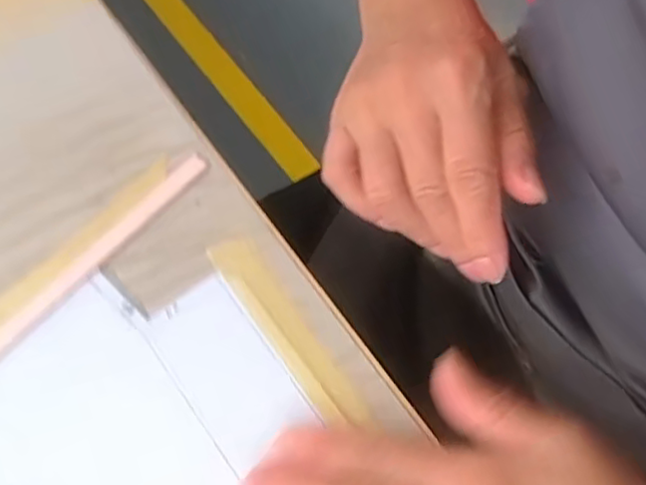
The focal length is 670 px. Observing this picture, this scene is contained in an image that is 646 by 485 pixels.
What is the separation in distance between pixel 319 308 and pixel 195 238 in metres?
0.070

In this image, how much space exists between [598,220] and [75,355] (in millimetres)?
249

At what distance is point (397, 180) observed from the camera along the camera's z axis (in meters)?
0.296

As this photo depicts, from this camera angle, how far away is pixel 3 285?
0.327 metres

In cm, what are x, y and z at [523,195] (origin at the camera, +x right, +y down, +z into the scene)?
(8.4, -2.0, 28.1)

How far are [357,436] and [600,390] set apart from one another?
137 mm

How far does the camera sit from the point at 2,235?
0.336 meters

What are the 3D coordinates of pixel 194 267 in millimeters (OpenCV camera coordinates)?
(-62, 12, 327)

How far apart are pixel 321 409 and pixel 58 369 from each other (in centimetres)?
12.2

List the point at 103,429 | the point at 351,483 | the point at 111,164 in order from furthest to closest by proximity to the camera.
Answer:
1. the point at 111,164
2. the point at 103,429
3. the point at 351,483

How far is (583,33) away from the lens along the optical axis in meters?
0.249

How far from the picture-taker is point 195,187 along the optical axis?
0.340 m

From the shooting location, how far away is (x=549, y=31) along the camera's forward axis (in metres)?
0.267

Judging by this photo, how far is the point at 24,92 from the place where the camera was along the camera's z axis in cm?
36.6

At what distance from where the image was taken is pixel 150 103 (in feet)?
1.196

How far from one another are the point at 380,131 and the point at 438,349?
0.700ft

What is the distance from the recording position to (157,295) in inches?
12.70

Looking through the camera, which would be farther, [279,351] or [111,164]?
[111,164]

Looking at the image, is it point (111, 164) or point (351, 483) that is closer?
point (351, 483)

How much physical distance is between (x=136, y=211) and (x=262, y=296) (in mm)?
78

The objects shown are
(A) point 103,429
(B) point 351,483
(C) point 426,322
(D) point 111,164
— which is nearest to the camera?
(B) point 351,483

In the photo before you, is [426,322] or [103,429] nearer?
[103,429]

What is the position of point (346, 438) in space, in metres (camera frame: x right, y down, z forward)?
(0.010, 0.083, 0.285)
